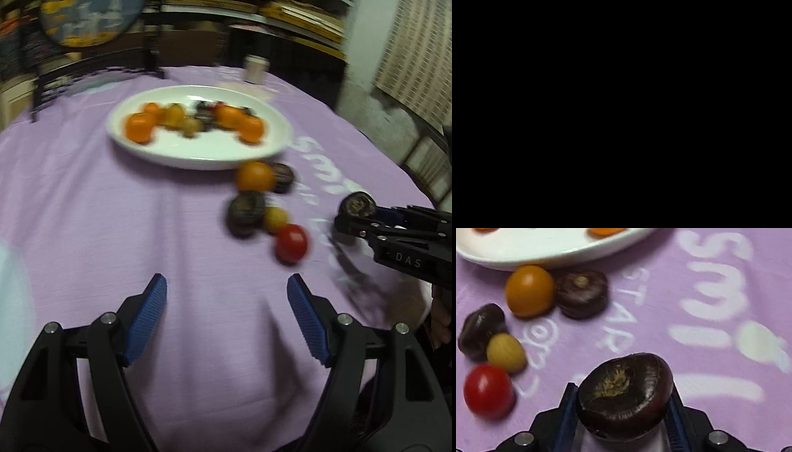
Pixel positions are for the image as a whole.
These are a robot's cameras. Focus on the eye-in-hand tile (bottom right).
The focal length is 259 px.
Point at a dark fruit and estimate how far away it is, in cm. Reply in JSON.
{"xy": [625, 395], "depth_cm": 9.9}
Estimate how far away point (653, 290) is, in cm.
19.3
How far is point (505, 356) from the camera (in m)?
0.144
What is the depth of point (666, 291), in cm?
19.1
